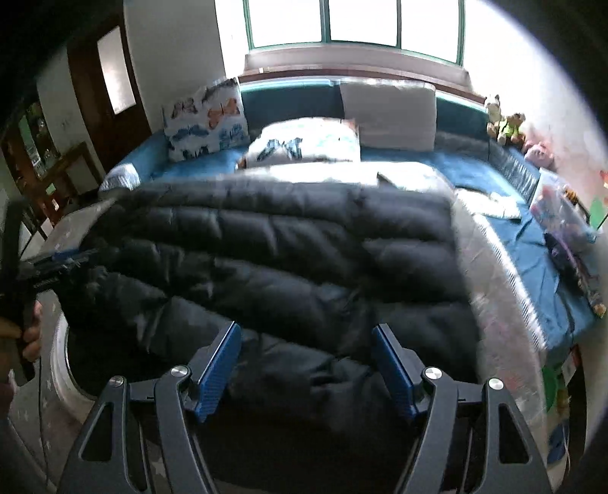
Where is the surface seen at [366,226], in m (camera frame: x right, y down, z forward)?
(0.043, -0.023, 0.155)

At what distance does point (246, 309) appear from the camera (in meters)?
0.13

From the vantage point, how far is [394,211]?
158 millimetres

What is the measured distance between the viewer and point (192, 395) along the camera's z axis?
0.06m

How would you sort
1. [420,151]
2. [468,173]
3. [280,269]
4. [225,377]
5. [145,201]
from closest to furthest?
[225,377]
[280,269]
[145,201]
[468,173]
[420,151]

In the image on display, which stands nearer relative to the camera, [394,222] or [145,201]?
[394,222]

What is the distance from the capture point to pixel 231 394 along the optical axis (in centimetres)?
11.1

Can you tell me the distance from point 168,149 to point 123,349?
166.1cm

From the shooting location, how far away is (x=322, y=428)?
9.6 centimetres

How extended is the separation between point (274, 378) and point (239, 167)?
3.631ft

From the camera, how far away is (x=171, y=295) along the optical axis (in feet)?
0.46

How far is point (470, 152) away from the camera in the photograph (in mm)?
1214

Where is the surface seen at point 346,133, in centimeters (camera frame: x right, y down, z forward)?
(21.8, -64.3, 103.7)

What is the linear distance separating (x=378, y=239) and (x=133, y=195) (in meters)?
0.27

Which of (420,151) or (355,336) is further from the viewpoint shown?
(420,151)

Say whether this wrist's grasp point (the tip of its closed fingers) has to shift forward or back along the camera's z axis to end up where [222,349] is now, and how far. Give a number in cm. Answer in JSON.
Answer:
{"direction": "back", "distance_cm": 4.1}

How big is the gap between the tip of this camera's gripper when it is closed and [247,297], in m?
0.04

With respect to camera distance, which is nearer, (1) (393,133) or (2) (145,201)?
(2) (145,201)

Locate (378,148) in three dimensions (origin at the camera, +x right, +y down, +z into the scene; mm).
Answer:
(435, -648, 1187)

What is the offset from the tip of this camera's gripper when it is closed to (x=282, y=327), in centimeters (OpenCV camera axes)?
(-1.3, 0.1, -0.4)

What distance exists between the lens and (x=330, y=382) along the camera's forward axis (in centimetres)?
10.9

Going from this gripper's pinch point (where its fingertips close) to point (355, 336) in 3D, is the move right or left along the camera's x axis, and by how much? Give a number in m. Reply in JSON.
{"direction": "right", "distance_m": 0.028}

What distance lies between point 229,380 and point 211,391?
0.05 meters

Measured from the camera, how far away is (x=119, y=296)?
0.456 feet

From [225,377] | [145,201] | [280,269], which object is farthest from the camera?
[145,201]

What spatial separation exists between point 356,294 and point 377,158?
1.14m

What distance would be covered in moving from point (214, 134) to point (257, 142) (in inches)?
17.49
